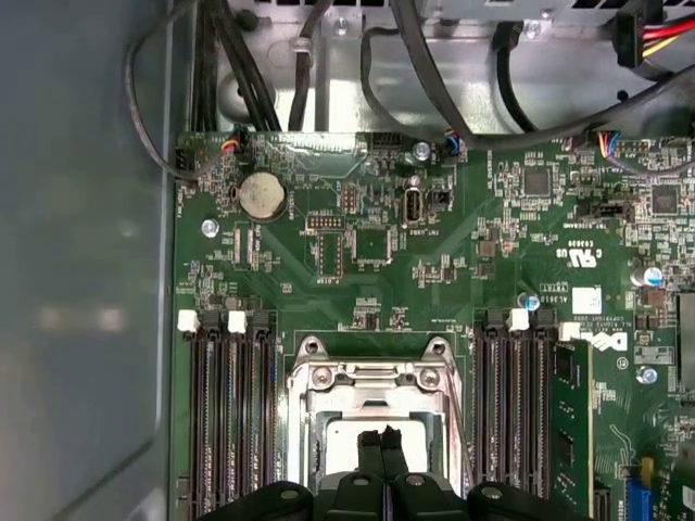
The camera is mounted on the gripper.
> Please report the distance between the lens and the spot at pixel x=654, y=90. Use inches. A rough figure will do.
I'd estimate 7 inches.
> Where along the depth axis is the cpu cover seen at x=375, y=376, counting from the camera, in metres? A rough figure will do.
Maybe 0.18 metres.
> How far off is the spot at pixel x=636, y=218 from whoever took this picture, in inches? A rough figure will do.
About 8 inches from the camera.
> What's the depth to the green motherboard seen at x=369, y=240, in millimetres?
192 millimetres or so.
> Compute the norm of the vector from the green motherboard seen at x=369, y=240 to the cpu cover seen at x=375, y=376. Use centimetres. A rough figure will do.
6 centimetres or so.
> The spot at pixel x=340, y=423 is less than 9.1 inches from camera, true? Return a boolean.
true
